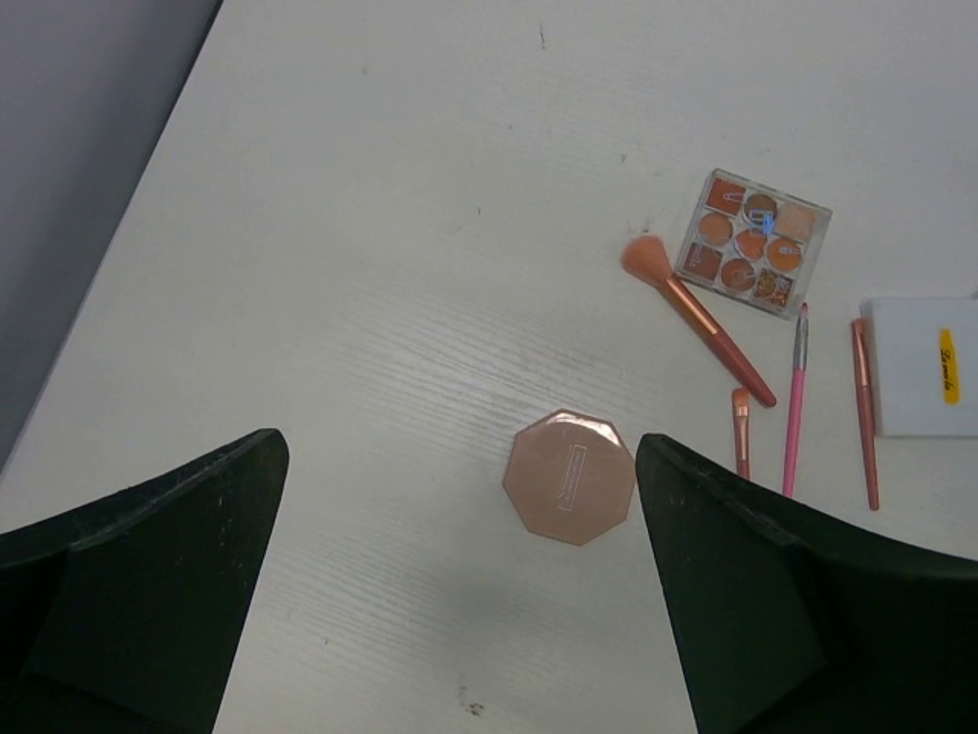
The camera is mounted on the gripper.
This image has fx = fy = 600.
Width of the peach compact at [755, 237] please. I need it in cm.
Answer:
7.1 centimetres
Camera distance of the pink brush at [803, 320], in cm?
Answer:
32.8 centimetres
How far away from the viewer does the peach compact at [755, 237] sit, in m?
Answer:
0.331 metres
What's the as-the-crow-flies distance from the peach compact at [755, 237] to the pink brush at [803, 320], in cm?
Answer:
5.3 centimetres
